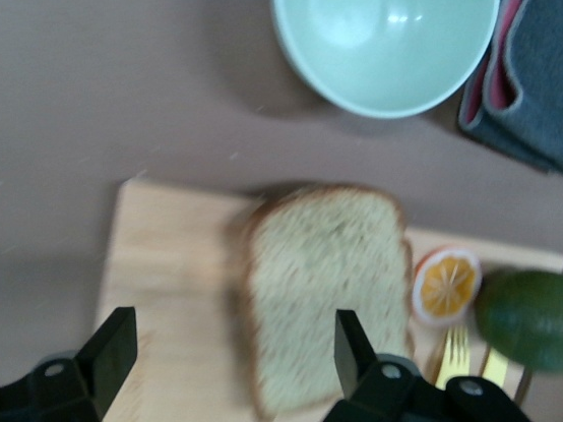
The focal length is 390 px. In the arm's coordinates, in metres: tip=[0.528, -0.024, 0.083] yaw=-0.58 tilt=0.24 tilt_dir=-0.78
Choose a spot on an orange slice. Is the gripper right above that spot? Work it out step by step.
Orange slice: at (448, 274)
Spot straight below the gripper: (215, 259)
Offset right in the picture ~ 0.161 m
Offset up in the picture ~ -0.025 m
Picture right, in the arm's axes = (cos(yaw), sin(yaw)) = (cos(-0.58), sin(-0.58)) = (0.836, -0.548)
Picture up, in the arm's axes = (-sin(yaw), cos(yaw)) = (0.548, 0.836)
Move = offset right * picture right + offset up * picture up = 0.161 * (0.836, -0.548) + (-0.025) * (0.548, 0.836) = (0.121, -0.109) m
New position = tip + move = (0.528, -0.024) + (0.121, -0.109) = (0.649, -0.133) m
Length of the move = sqrt(0.121**2 + (-0.109)**2) = 0.163 m
Lined up (within 0.02 m)? 0.163 >= 0.02, so no
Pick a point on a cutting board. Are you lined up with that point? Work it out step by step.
Cutting board: at (173, 258)
Spot straight below the gripper: (215, 259)
Offset right in the picture ~ -0.025 m
Offset up in the picture ~ 0.004 m
Picture right, in the arm's axes = (cos(yaw), sin(yaw)) = (cos(-0.58), sin(-0.58)) = (0.836, -0.548)
Picture up, in the arm's axes = (-sin(yaw), cos(yaw)) = (0.548, 0.836)
Move = offset right * picture right + offset up * picture up = -0.025 * (0.836, -0.548) + 0.004 * (0.548, 0.836) = (-0.019, 0.017) m
New position = tip + move = (0.528, -0.024) + (-0.019, 0.017) = (0.509, -0.007) m
Length of the move = sqrt((-0.019)**2 + 0.017**2) = 0.025 m
Lined up (within 0.02 m)? 0.025 >= 0.02, so no
